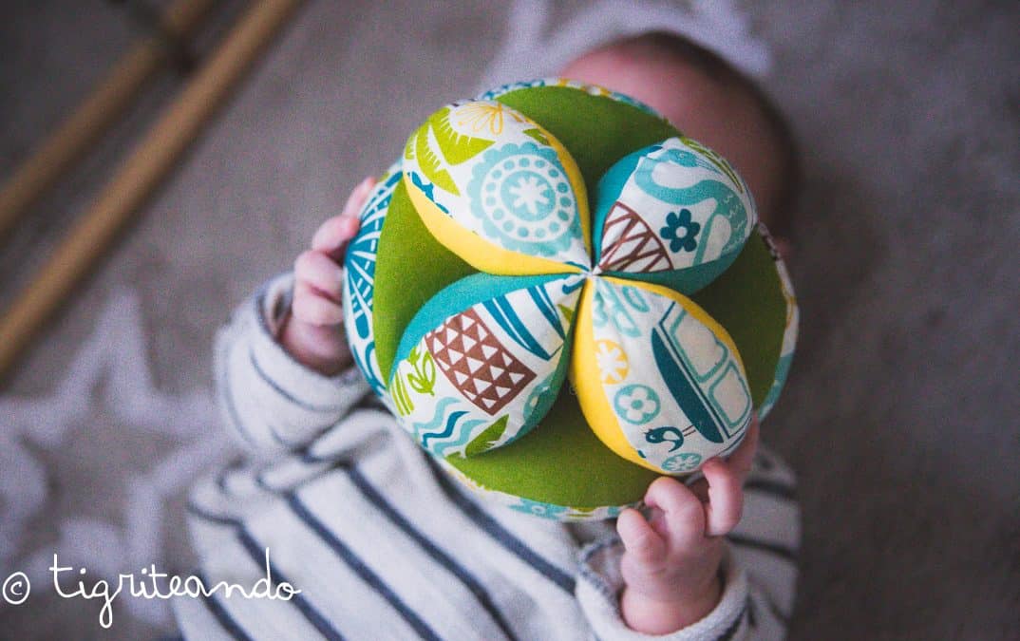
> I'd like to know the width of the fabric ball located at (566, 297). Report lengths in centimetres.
~12.8cm.
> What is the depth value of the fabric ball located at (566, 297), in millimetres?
~274mm.
